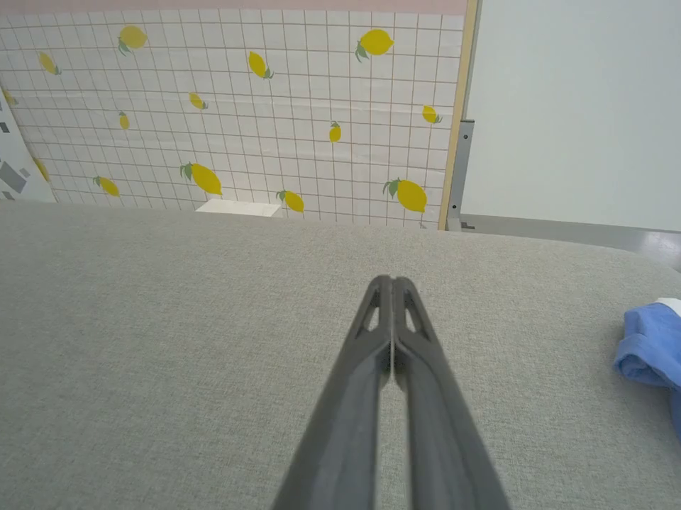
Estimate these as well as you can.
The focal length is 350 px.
What's the camera depth reading for pixel (362, 75)?
1) 101 mm
2) 797 mm
3) 400 mm
4) 201 mm
2)
How far do you reckon pixel (311, 187) is from pixel (113, 130)?
1) 200 mm
2) 991 mm
3) 341 mm
4) 581 mm
4)
Quick one: depth of pixel (616, 114)?
1) 837 mm
2) 402 mm
1)
So how far away from us is pixel (78, 465) in this picture?
1) 38 mm
2) 119 mm
3) 209 mm
4) 67 mm
3)
Camera distance of pixel (638, 297)?
1) 88 mm
2) 46 mm
3) 168 mm
4) 322 mm
4)
How far back from the lens is pixel (113, 130)?
1) 1583 mm
2) 1035 mm
2)
Depth to pixel (311, 187), please.
1) 115 mm
2) 236 mm
3) 482 mm
4) 985 mm
4)
